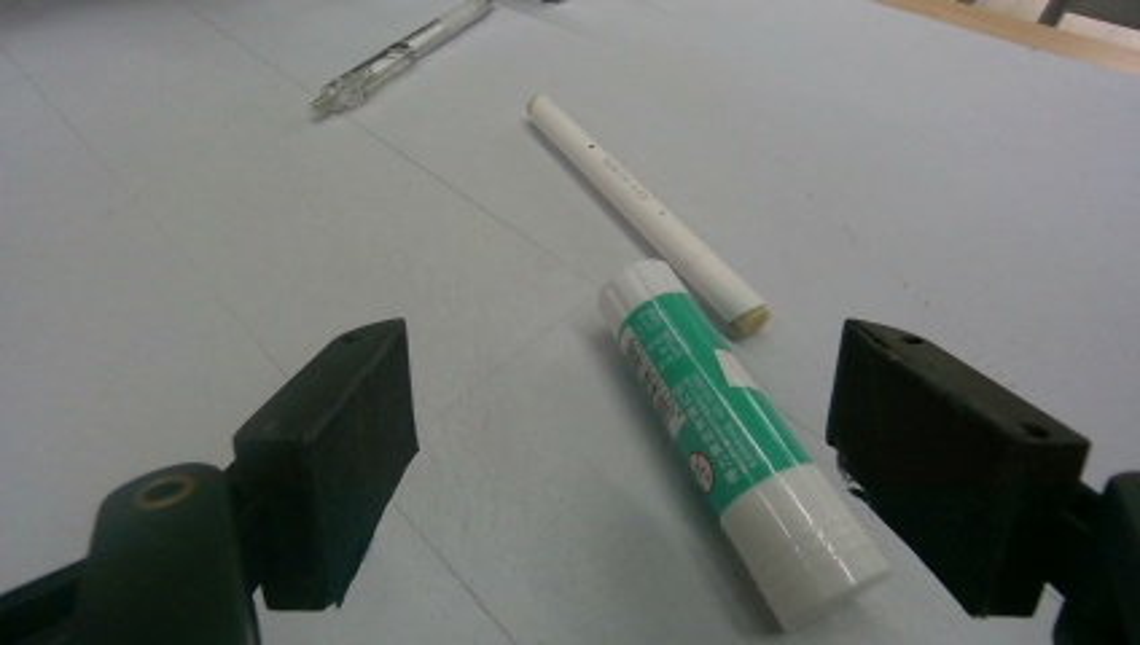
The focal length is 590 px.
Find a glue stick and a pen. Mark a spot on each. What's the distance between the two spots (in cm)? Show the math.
Glue stick: at (805, 546), depth ≈ 12.1 cm
Pen: at (345, 92), depth ≈ 27.2 cm
Offset across the image ≈ 21.7 cm
Depth offset = 27.2 − 12.1 = 15.1 cm
Total distance = √(offset across the image² + depth offset²) = √(21.7² + 15.1²) = 26.4 cm
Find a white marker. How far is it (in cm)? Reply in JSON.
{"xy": [713, 280], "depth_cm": 18.8}
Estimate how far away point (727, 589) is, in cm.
13.7
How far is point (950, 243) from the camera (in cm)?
21.5
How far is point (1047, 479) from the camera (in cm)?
6.4
